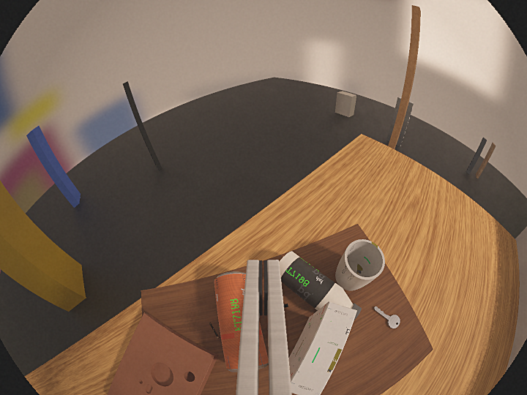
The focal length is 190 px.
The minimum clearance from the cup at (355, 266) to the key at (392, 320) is 41 millimetres.
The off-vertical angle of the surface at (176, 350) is 90 degrees.
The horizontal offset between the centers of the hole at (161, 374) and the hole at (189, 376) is 45 millimetres.
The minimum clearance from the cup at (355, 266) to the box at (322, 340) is 56 millimetres.
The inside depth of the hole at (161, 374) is 8 millimetres.
